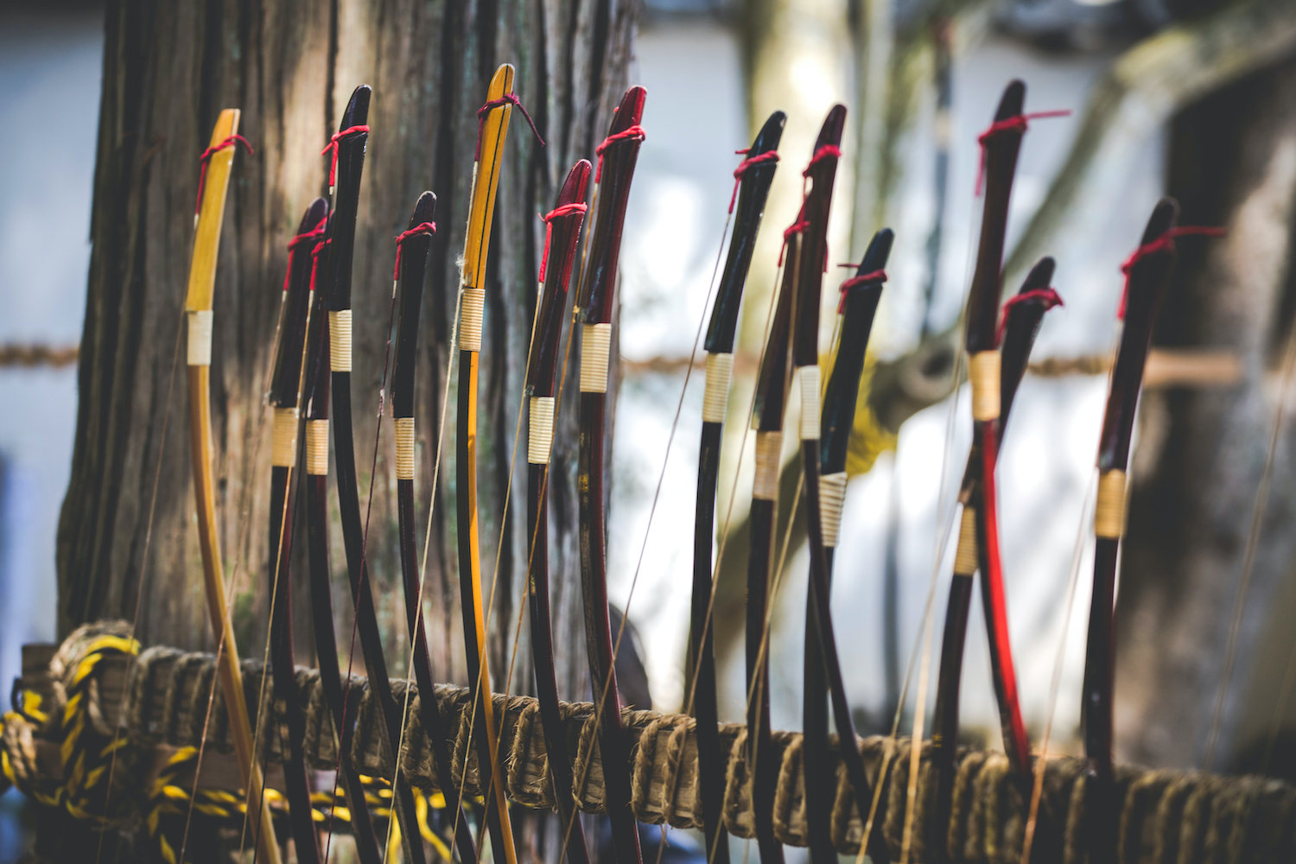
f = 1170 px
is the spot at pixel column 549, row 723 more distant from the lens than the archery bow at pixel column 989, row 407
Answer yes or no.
yes
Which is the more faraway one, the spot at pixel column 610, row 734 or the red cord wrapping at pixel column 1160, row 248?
the spot at pixel column 610, row 734
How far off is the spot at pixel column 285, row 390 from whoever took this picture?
113.2 cm
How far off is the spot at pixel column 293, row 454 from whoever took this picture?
114.1 cm
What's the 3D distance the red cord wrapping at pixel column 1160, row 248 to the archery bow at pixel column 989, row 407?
16.1 cm
